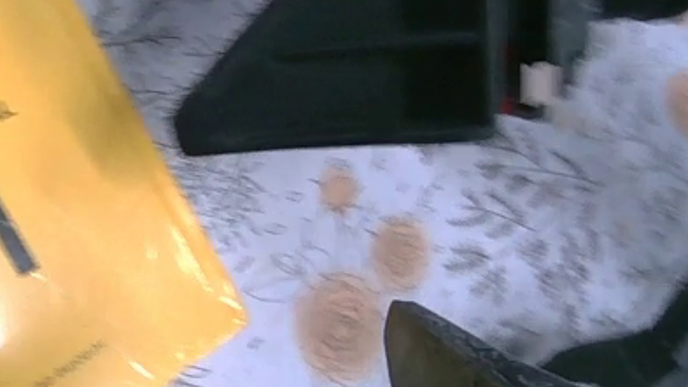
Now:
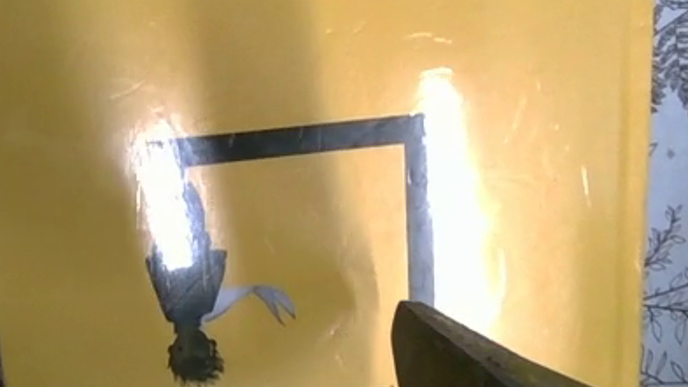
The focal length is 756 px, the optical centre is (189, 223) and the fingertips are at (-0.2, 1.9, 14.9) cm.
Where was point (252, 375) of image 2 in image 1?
out of view
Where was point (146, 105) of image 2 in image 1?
out of view
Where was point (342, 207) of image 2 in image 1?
out of view
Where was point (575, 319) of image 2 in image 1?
[52, 70]
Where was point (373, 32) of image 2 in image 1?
out of view
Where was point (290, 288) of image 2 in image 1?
out of view
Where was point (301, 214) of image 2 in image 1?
out of view
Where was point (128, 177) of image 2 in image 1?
out of view
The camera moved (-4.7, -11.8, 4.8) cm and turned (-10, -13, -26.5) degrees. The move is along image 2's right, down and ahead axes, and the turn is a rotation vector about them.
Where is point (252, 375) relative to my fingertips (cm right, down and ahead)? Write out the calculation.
In image 1: out of view, so can't triangulate
Depth by eye ≈ 16.0 cm
Right of the camera = (x - centre x) * depth / focal length = (252 - 189) * 16.0 / 756 = 1.3 cm
Down from the camera = (y - centre y) * depth / focal length = (375 - 223) * 16.0 / 756 = 3.2 cm
Offset = (right, down, depth) - fingertips = (1.3, 3.2, 16.0) - (-0.2, 1.9, 14.9) = (1.5, 1.3, 1.1) cm
If I closed now, would that point be between the fingertips? maybe
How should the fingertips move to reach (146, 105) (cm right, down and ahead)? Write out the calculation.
In image 1: out of view, so can't triangulate
Depth by eye ≈ 14.6 cm
Right of the camera = (x - centre x) * depth / focal length = (146 - 189) * 14.6 / 756 = -0.8 cm
Down from the camera = (y - centre y) * depth / focal length = (105 - 223) * 14.6 / 756 = -2.3 cm
Offset = (right, down, depth) - fingertips = (-0.8, -2.3, 14.6) - (-0.2, 1.9, 14.9) = (-0.6, -4.2, -0.3) cm
If I closed now, would that point be between the fingertips? no
